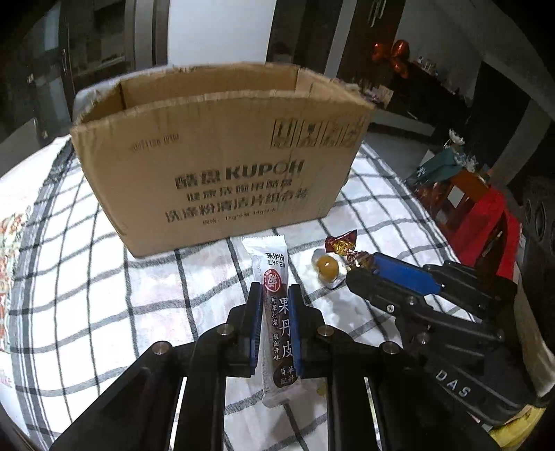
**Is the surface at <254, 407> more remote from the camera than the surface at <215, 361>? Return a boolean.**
true

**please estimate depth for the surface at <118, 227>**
14.8 cm

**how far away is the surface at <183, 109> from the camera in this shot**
9.8 cm

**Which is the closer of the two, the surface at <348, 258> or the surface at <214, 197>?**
the surface at <348, 258>

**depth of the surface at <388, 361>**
5.8 cm

